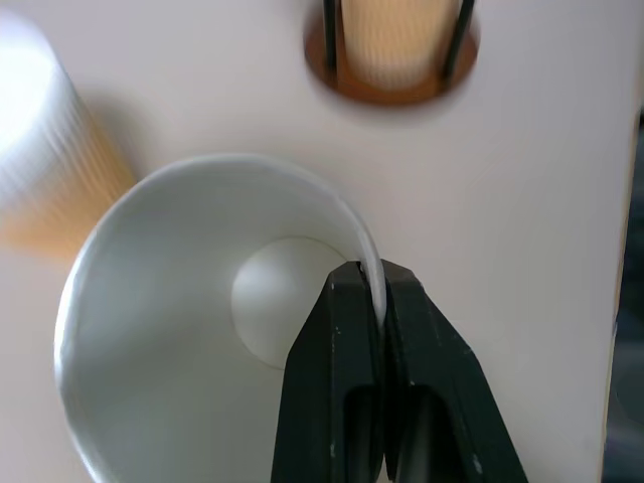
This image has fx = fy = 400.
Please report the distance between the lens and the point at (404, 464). ~2.5 in
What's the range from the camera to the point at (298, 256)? ~5.5 in
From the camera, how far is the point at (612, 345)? ~7.4 in
